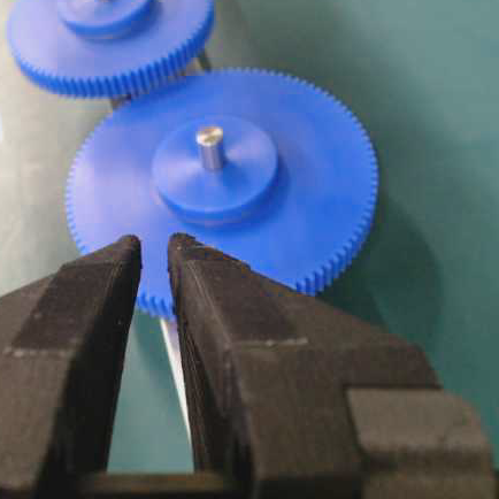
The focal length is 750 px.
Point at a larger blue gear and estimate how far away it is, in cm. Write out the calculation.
Pixel: (289, 205)
Opposite edges: (66, 215), (376, 165)
Size in the image = sqrt((376 - 66)^2 + (215 - 165)^2) = 314 px
Real size ≈ 14.7 cm
Depth = focal length * real size / size in the image = 750 * 14.7 / 314 = 35.1 cm
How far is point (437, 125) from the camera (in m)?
0.415
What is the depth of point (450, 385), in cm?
33.0
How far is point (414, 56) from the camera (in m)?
0.448
